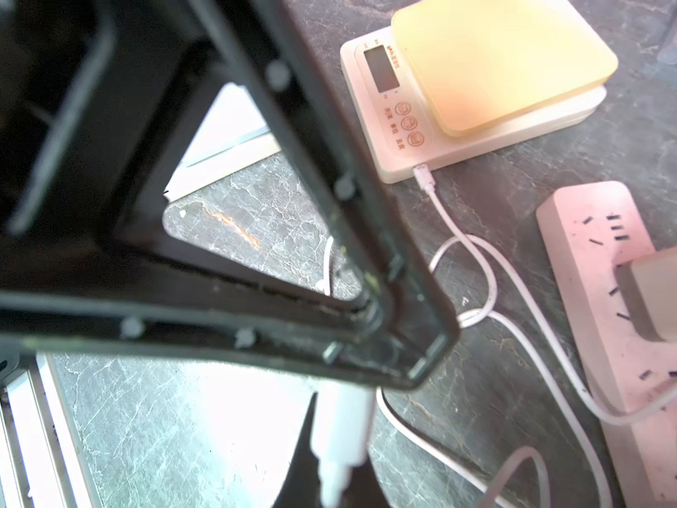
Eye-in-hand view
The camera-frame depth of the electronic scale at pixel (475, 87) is 216 millimeters.
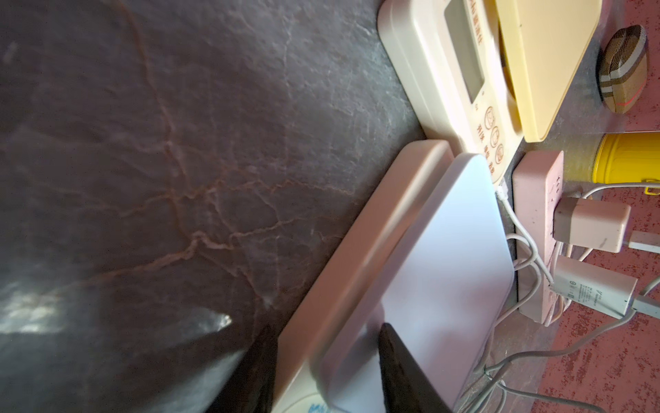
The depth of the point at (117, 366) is 73 millimeters.
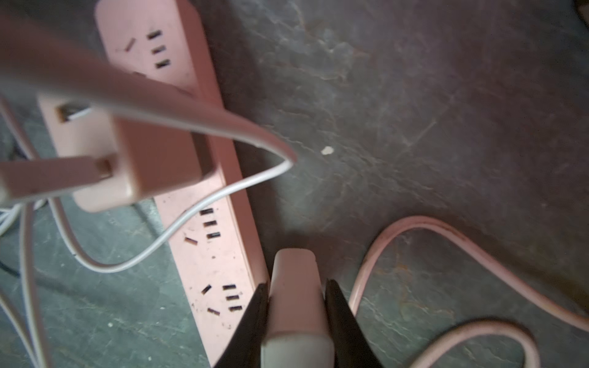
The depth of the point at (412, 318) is 152 millimeters.
